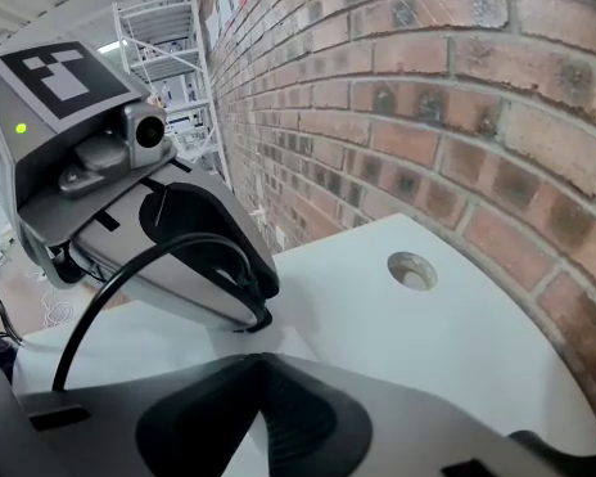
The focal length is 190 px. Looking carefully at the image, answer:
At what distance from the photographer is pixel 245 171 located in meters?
1.100

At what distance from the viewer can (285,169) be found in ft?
2.050

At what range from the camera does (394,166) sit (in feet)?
0.934

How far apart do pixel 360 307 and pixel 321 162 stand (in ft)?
1.209

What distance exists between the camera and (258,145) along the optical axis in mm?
782

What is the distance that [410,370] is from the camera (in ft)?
0.387

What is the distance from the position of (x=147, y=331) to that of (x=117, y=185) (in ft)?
0.405

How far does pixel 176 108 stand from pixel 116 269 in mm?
1748

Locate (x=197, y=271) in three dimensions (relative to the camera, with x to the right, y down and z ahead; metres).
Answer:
(-0.055, 0.018, 0.095)

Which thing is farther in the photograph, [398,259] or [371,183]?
[371,183]

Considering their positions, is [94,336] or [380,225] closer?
[94,336]

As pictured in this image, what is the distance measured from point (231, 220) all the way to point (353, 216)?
0.324 m

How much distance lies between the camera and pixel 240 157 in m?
1.109

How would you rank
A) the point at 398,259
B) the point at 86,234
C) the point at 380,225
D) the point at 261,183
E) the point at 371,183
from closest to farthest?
the point at 86,234 < the point at 398,259 < the point at 380,225 < the point at 371,183 < the point at 261,183

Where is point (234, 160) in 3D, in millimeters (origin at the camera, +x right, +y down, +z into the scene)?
(-439, -570, 1291)

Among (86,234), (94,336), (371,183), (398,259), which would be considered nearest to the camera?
(86,234)

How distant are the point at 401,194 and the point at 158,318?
35.2 cm

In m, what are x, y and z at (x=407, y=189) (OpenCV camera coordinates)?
(0.166, -0.074, 0.278)

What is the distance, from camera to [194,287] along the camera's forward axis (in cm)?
9.2

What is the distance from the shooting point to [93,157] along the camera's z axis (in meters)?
0.069

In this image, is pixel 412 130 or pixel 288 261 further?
pixel 412 130

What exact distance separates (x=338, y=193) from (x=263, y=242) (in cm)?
33.0

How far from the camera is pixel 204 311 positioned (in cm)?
9.3
